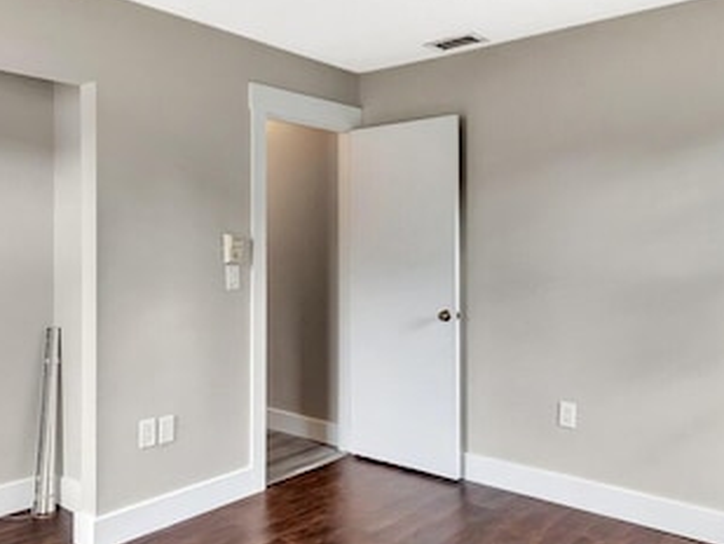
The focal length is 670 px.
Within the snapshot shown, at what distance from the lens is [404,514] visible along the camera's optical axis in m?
3.35

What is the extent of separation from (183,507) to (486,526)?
1.45 metres

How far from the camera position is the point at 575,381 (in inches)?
135

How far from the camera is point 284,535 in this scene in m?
3.10

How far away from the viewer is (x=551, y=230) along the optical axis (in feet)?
11.4

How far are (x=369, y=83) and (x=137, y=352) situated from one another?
7.23 feet

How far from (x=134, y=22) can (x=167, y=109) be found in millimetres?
403

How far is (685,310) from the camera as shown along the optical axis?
3.07 meters

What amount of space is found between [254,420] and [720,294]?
2.35 m

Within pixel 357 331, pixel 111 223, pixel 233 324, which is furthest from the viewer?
pixel 357 331

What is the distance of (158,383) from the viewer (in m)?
3.17

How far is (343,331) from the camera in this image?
4.31 meters

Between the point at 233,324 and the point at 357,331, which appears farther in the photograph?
the point at 357,331

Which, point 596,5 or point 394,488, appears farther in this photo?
point 394,488

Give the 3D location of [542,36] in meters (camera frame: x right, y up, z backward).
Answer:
(0.94, 1.23, -3.49)

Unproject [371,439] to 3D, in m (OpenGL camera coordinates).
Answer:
(0.06, -1.03, -4.16)

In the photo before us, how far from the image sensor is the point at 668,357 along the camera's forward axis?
312 cm

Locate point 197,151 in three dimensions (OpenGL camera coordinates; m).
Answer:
(-0.81, 0.60, -3.30)

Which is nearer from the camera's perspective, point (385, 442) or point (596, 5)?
point (596, 5)

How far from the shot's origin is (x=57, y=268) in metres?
3.44

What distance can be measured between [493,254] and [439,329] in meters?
0.52

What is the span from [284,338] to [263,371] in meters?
1.18

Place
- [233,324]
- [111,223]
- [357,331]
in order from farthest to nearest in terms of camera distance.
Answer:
1. [357,331]
2. [233,324]
3. [111,223]
